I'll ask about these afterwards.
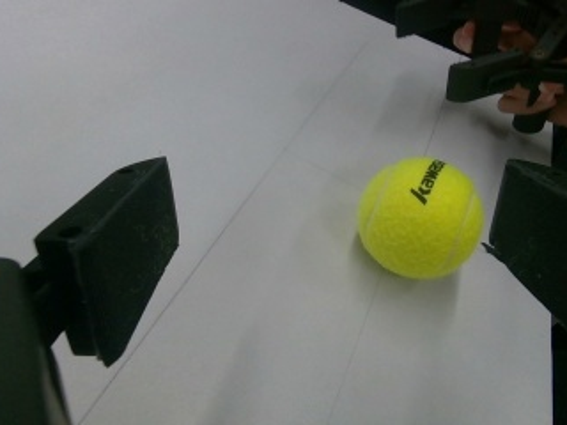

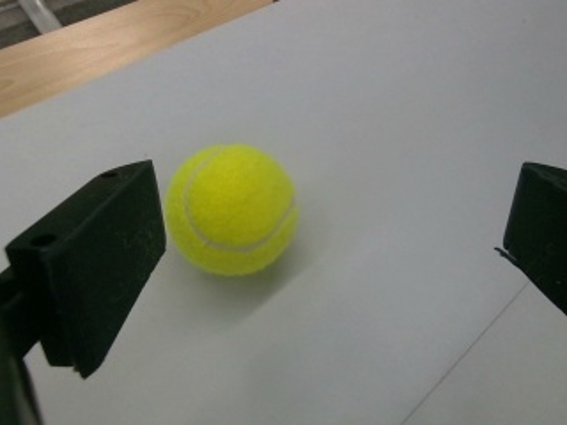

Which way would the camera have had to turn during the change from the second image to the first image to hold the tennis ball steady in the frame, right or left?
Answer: right
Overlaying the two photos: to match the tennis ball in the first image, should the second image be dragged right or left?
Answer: right
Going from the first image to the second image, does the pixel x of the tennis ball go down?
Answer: yes
